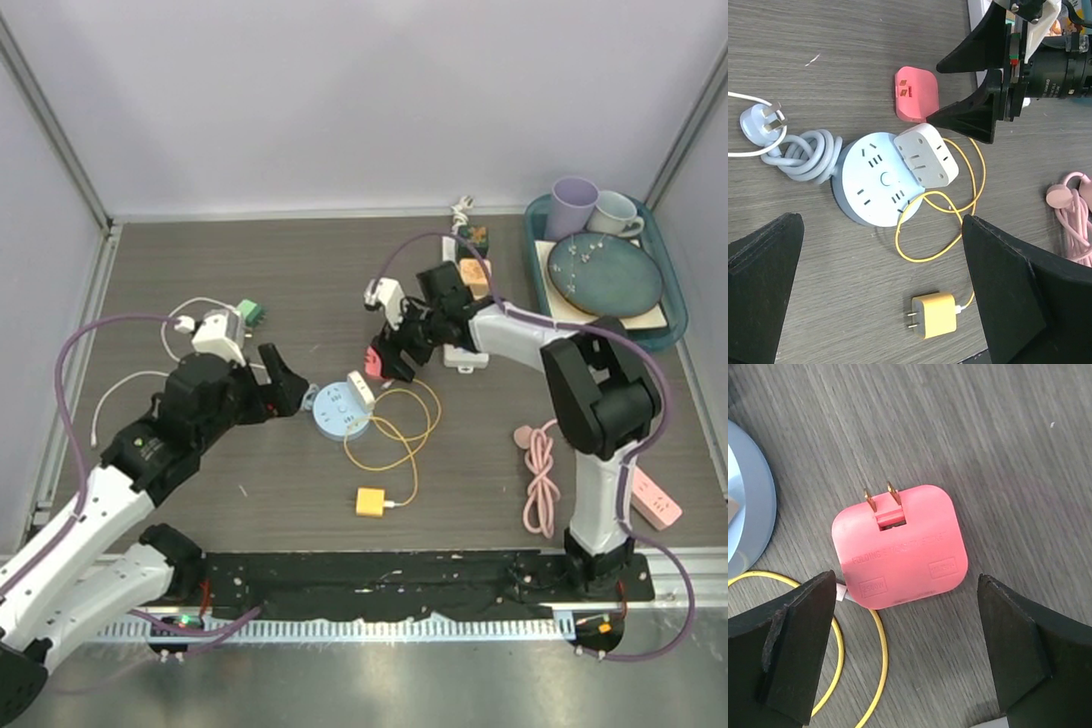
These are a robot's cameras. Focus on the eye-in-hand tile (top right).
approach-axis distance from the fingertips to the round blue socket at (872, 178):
117 mm.
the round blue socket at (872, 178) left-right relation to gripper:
Left.
